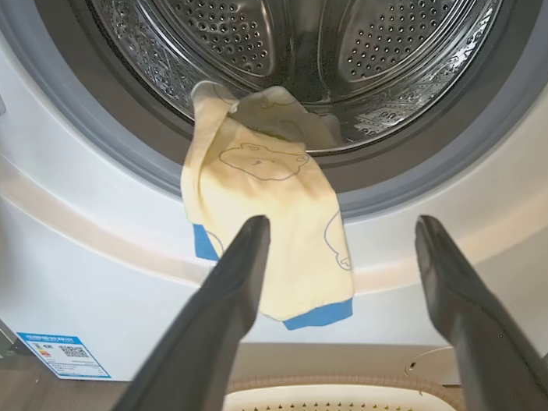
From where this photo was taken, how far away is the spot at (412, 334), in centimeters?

Approximately 39.2 cm.

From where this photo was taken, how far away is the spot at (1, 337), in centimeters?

Approximately 48.4 cm.

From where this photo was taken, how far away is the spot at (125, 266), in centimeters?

Approximately 35.7 cm.

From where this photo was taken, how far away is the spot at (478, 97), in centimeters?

Approximately 22.9 cm.

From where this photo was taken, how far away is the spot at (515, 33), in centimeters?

Approximately 19.7 cm.

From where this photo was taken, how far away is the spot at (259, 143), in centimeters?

Approximately 34.6 cm.

